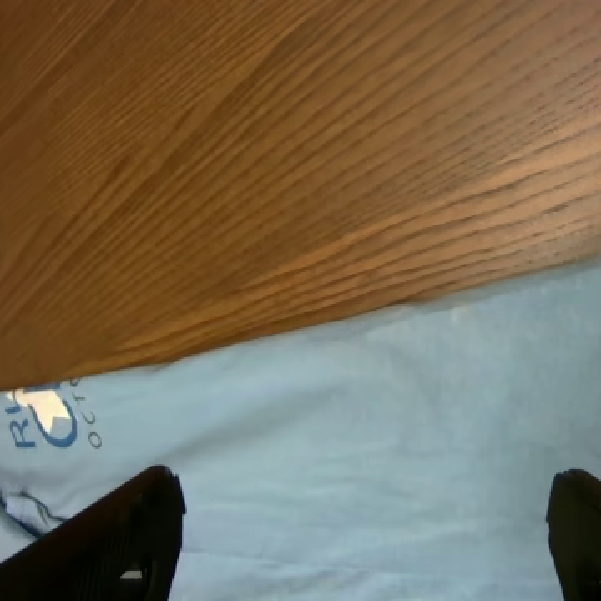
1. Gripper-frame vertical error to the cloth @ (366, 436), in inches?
down 5.2 inches
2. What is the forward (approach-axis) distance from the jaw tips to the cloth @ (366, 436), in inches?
7.1 inches
